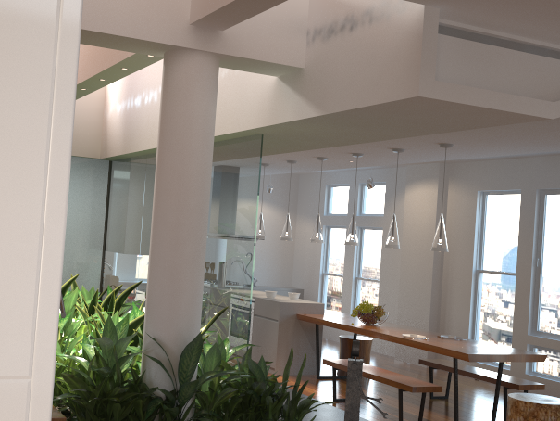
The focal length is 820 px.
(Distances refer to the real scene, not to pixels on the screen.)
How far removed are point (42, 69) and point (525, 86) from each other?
3804 mm

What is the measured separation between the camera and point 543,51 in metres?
4.60

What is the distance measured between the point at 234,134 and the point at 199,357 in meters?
1.94

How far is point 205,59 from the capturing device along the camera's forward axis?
15.3 feet

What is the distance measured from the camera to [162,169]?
4661 mm

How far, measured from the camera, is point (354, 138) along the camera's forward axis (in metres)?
5.69

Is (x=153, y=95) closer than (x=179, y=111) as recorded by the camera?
No

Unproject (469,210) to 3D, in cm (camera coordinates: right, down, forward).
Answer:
(241, 1, 1061)

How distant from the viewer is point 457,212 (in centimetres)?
1080

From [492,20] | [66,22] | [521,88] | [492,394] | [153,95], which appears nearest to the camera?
[66,22]

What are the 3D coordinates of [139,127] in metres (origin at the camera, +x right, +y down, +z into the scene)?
(-1.32, -0.78, 7.63)

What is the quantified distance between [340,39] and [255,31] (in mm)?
519

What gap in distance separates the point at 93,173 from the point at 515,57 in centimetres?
544

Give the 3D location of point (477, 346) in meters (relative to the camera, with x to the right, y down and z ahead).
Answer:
(1.78, 1.23, 7.54)

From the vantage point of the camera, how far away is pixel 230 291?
596 cm

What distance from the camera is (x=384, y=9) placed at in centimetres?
428

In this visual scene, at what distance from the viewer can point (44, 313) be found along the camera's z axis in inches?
42.4

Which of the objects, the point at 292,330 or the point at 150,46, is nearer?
the point at 150,46

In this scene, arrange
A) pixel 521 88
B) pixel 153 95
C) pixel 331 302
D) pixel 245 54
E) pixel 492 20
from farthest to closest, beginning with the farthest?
pixel 331 302
pixel 153 95
pixel 245 54
pixel 521 88
pixel 492 20

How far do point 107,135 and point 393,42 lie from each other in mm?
4949

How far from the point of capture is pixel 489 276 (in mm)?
10322

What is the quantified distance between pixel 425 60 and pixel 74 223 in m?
5.57

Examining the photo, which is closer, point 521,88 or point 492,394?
point 521,88
